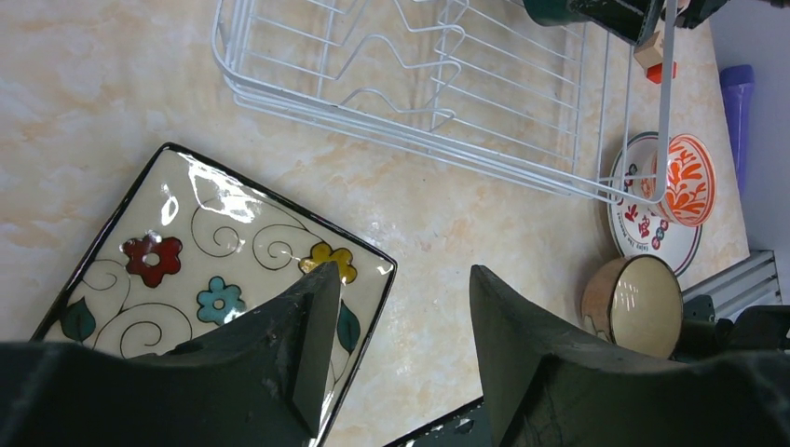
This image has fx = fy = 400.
Query: Measure the sideways offset of the square floral plate at 207,244 from the jaws.
(1) 14.8 centimeters to the left
(2) 14.8 centimeters to the right
Result: (1)
Query: What is the distance that the fingertips are from the tan bowl at 632,298?
(1) 27.3 centimeters
(2) 65.8 centimeters
(3) 102.3 centimeters
(4) 42.4 centimeters
Result: (4)
Query: What's the along-axis gap between the gripper tips and the rack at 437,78?
(1) 59.3 centimeters
(2) 29.9 centimeters
Result: (2)
Query: Where does the rack sit laterally compared with the fingertips?
(1) 3.6 centimeters to the left
(2) 3.6 centimeters to the right
Result: (2)
Query: Work out how far the square floral plate at 207,244 is from the camera's viewpoint.
(1) 30.5 centimeters
(2) 64.5 centimeters
(3) 21.0 centimeters
(4) 44.4 centimeters
Result: (1)
